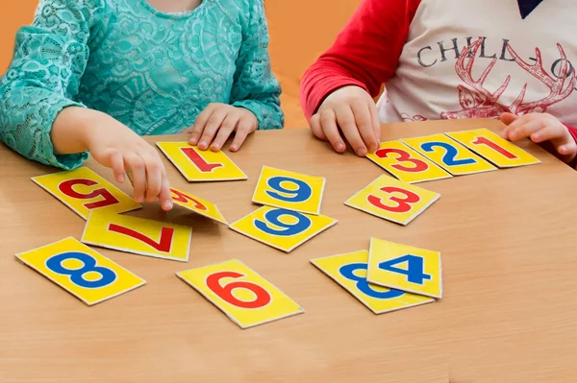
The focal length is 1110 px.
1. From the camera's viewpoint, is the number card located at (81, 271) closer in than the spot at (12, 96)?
Yes.
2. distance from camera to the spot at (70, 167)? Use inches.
46.9 in.
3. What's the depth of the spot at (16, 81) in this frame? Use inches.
50.0 in.
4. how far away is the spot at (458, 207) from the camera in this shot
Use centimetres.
119.5 cm.
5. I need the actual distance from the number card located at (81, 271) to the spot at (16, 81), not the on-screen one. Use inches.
14.4 in.
